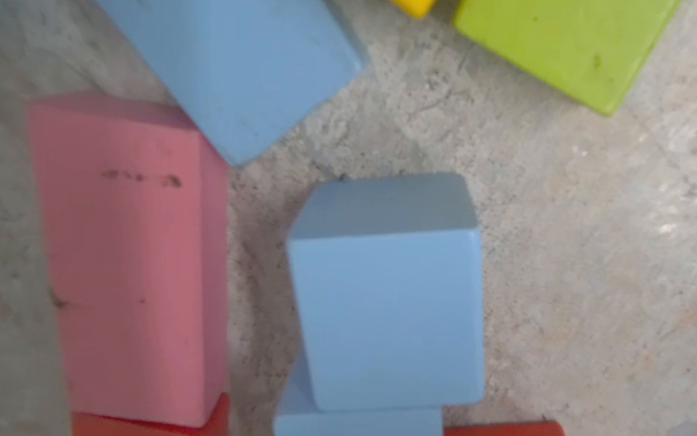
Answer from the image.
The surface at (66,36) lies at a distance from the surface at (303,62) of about 4.5 centimeters.
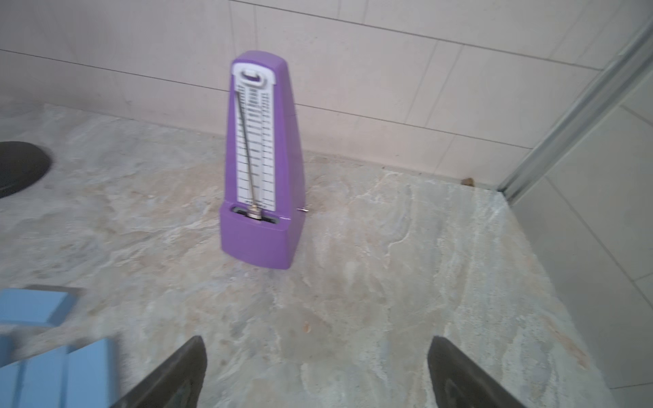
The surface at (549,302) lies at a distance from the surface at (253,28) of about 55.2 centimeters.
